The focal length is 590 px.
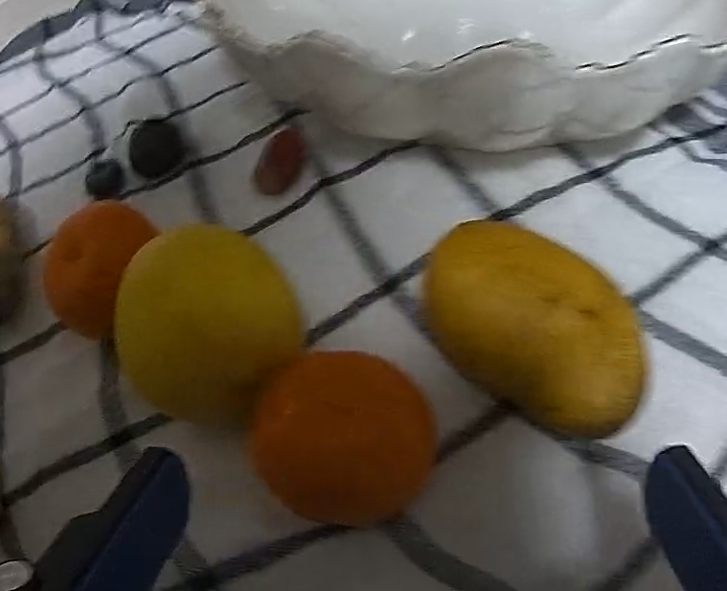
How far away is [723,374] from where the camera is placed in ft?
0.545

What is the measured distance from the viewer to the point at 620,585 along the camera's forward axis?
131 mm

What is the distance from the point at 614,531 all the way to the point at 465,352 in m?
0.066

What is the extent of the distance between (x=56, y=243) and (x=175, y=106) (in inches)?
5.87

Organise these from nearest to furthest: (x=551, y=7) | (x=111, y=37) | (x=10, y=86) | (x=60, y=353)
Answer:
(x=60, y=353), (x=551, y=7), (x=10, y=86), (x=111, y=37)

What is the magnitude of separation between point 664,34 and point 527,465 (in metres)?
0.261

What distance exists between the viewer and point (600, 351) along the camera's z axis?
0.145 metres

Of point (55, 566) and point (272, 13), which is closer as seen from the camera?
point (55, 566)

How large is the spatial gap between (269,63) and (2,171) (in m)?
0.194

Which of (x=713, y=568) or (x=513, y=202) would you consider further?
(x=513, y=202)

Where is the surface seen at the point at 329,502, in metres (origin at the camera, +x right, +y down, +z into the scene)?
(-0.009, 0.050, 0.138)

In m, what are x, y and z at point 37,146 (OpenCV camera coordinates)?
(-0.197, -0.087, 0.308)

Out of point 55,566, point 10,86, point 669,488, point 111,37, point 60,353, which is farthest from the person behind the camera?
point 111,37

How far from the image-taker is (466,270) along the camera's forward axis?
0.164 m

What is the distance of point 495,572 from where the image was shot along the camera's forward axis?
0.139 metres

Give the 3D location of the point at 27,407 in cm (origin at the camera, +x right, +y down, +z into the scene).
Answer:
(-12.3, 4.1, 18.8)

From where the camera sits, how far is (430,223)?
0.743ft

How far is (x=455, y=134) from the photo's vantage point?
221 millimetres

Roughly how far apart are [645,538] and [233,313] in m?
0.126

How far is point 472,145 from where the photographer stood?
22.9 cm

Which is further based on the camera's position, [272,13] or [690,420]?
[272,13]

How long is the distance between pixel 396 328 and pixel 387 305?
0.41 inches

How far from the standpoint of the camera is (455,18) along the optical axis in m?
0.342
